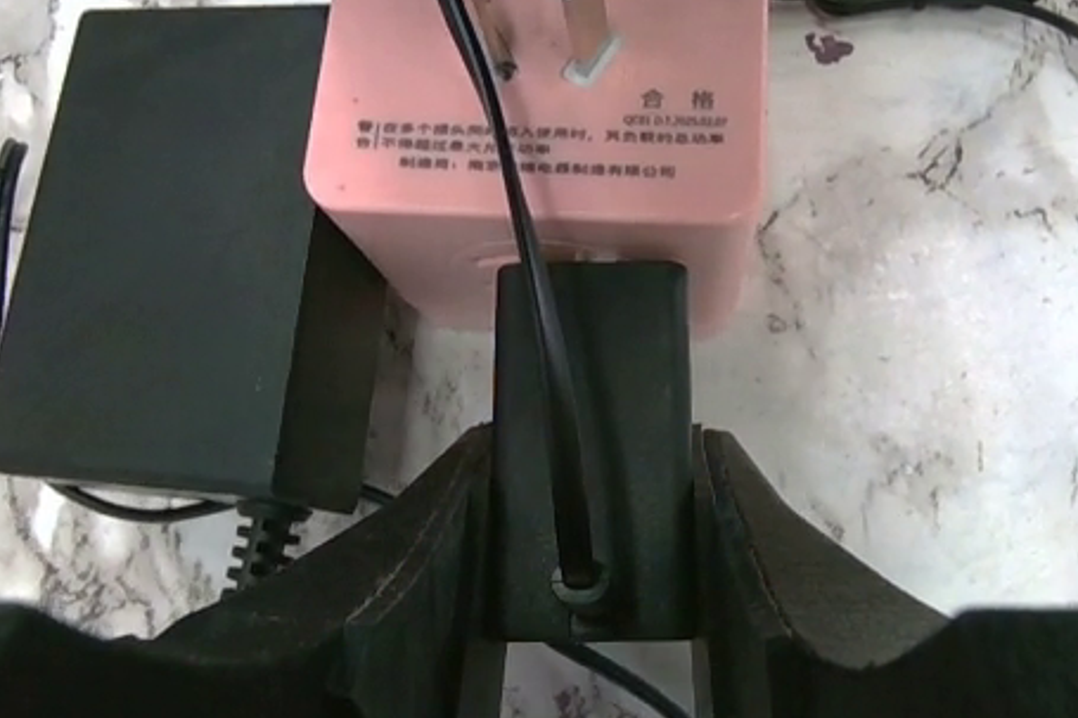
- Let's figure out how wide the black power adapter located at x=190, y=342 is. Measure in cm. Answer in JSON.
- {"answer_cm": 4.8}
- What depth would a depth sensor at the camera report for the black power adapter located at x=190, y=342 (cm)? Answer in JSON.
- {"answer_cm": 12.5}
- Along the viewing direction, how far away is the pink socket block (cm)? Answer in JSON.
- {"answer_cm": 11.8}
